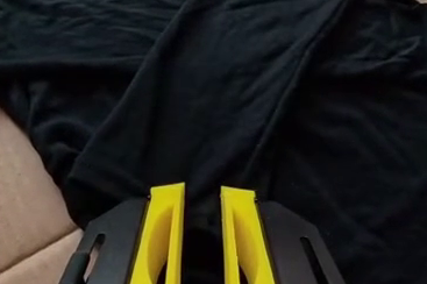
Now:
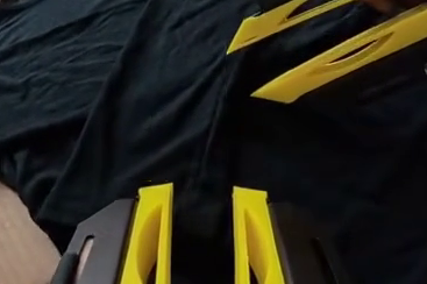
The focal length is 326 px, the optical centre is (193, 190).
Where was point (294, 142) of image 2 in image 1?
[327, 163]
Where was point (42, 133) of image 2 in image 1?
[69, 70]
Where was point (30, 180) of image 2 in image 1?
[45, 121]
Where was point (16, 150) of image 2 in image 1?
[33, 81]
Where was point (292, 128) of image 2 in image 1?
[327, 149]
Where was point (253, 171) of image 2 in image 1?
[289, 179]
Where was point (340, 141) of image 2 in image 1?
[364, 175]
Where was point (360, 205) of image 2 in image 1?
[369, 238]
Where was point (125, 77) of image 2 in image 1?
[176, 40]
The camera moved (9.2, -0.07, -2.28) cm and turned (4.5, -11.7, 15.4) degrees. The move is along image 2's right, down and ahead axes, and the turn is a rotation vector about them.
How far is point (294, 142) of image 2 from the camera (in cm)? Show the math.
Match in image 1: (327, 163)
Lens distortion: too large to triangulate
Depth by eye ≈ 31.6 cm
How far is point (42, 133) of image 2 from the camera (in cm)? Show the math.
Match in image 1: (69, 70)
Lens distortion: too large to triangulate
Depth by eye ≈ 35.6 cm
